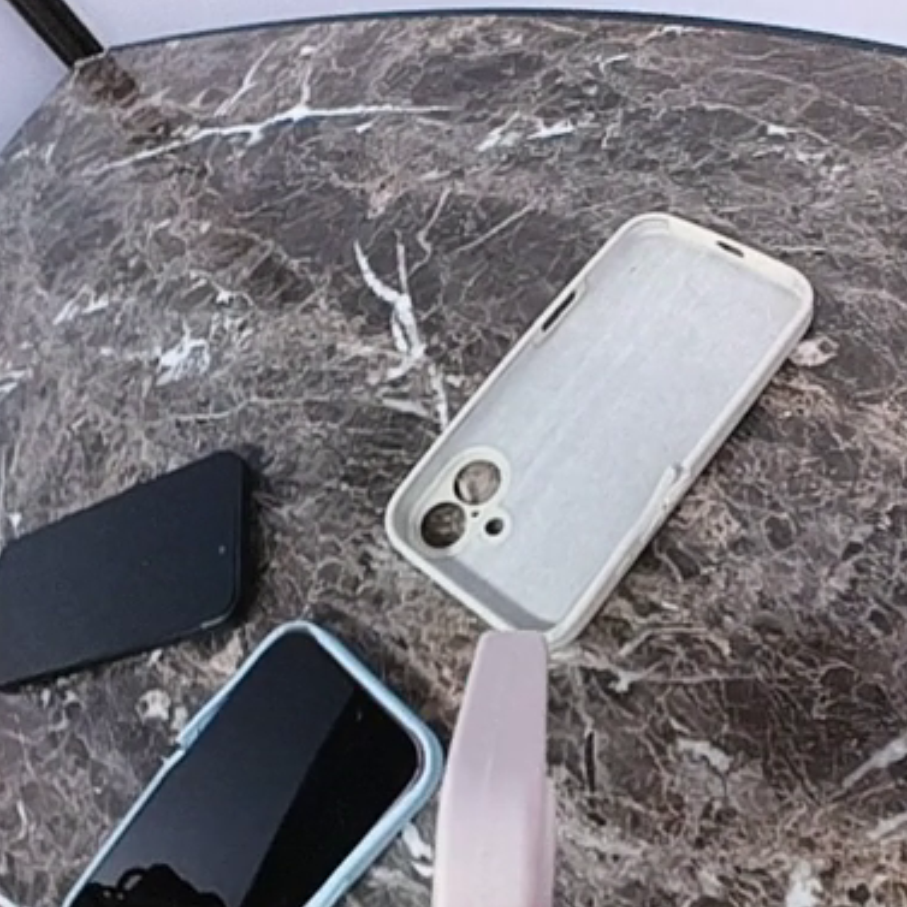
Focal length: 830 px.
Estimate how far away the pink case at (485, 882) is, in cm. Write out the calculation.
Actual size ≈ 1.3 cm
Endpoints: (434, 882), (552, 882)
Apparent size = 552 - 434 = 118 px
Distance = focal length · actual size / apparent size = 830 · 1.3 / 118 = 9.1 cm
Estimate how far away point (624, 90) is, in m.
0.32
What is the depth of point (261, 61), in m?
0.44
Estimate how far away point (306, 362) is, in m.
0.32
